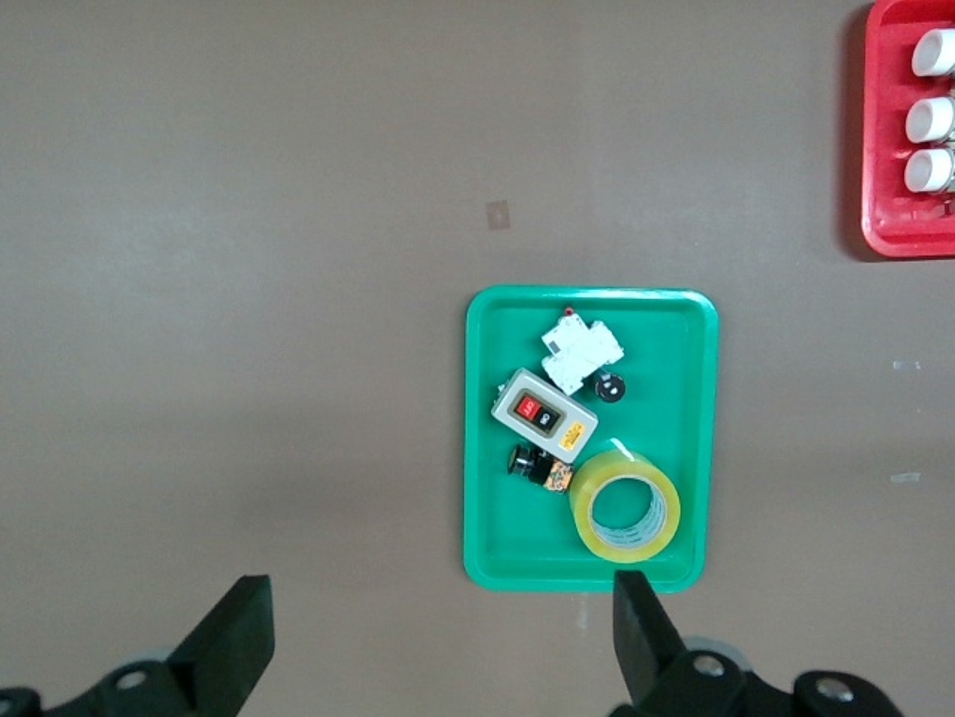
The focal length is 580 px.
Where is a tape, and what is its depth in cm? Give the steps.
Pixel: (631, 544)
Endpoints: (607, 451), (643, 559)
Size in pixels = √((643 − 607)² + (559 − 451)²) = 114 px
True size ≈ 11.8 cm
Depth = focal length × true size ÷ size in pixels = 580 × 11.8 ÷ 114 = 60.0 cm
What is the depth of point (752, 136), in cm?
60.4
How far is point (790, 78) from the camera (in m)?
0.597
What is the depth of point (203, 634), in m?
0.120
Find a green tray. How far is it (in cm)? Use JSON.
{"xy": [523, 541], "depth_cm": 65.3}
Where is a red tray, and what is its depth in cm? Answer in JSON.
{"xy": [903, 223], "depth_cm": 60.8}
